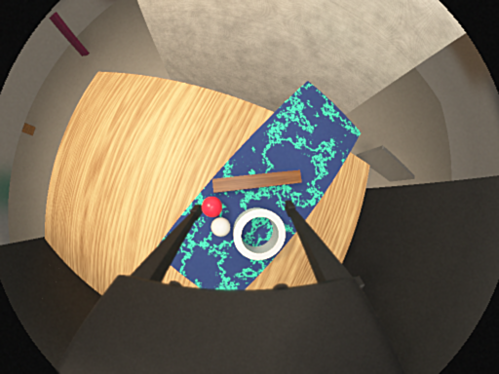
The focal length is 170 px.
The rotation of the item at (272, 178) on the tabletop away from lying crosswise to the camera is 7 deg.
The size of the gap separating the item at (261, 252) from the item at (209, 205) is 3.7 cm.
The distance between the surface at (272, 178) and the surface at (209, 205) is 14.4 cm.
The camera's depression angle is 82 deg.
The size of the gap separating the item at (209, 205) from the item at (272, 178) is 0.8 cm.
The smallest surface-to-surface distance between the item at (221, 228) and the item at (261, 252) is 0.8 cm.
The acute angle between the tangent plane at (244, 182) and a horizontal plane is 0 deg.
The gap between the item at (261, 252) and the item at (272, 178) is 4.3 cm.
